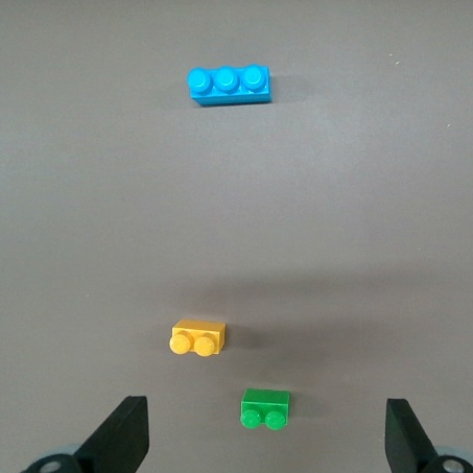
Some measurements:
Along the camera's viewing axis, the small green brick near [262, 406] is 533 mm out.
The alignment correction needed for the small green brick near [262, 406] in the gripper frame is 32 mm to the left and 169 mm down.
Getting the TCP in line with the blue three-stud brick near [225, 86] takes 70 mm to the left and 228 mm up.
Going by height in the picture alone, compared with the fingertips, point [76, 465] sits lower.
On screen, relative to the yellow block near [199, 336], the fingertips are lower.
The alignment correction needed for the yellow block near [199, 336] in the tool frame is 111 mm to the left and 72 mm down.
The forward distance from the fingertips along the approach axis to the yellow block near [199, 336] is 347 mm.
